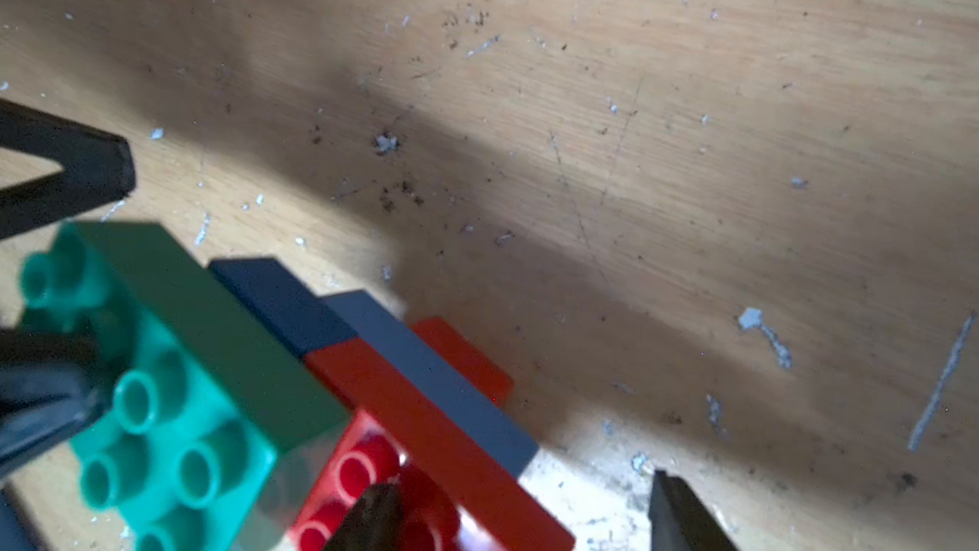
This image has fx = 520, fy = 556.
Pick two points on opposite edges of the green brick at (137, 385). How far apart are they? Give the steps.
Actual span ≈ 6.4 cm
Opposite edges: (23, 267), (282, 534)
Span in pixels = √((282 − 23)² + (534 − 267)²) = 372 px
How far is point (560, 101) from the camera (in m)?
0.147
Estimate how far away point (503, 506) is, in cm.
9.2
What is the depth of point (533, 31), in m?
0.151
